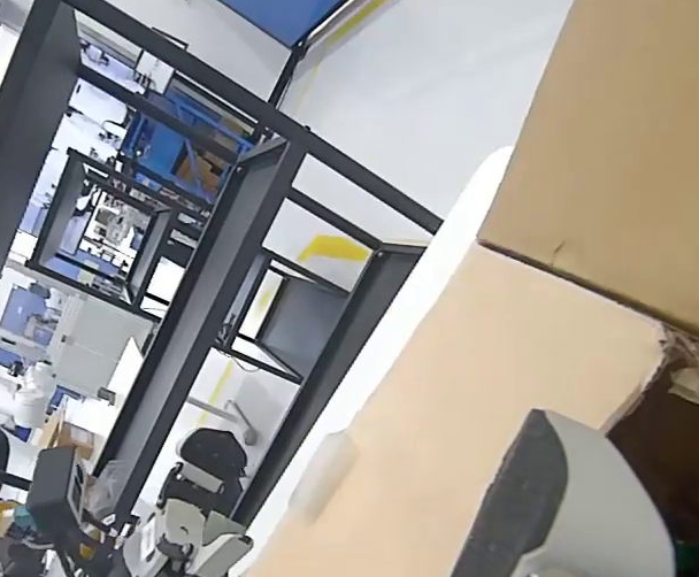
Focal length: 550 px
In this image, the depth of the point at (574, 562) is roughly 8 centimetres.
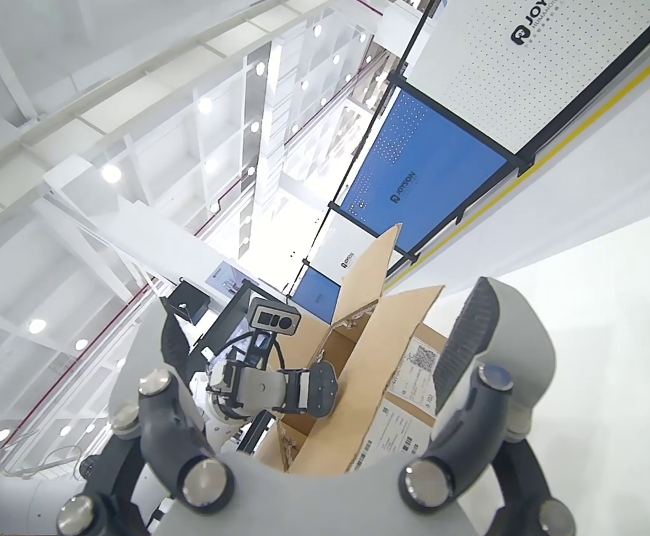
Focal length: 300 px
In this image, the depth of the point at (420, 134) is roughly 234 centimetres.
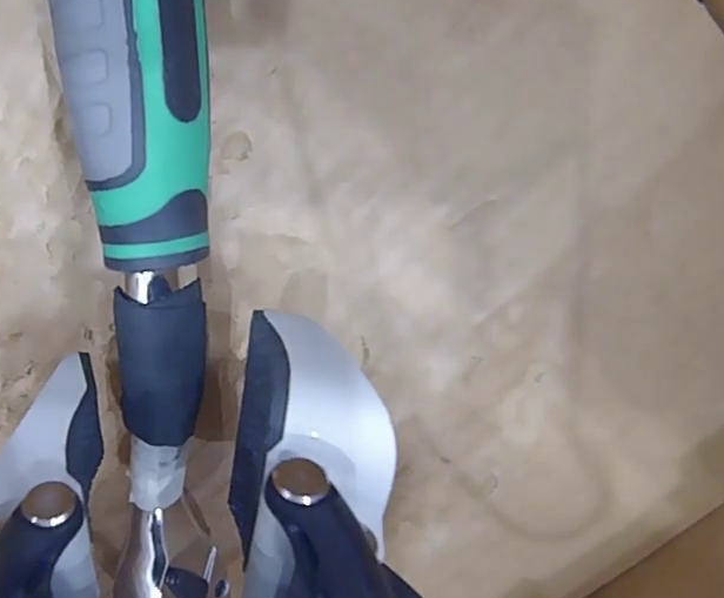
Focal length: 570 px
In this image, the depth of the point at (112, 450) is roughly 14 centimetres.
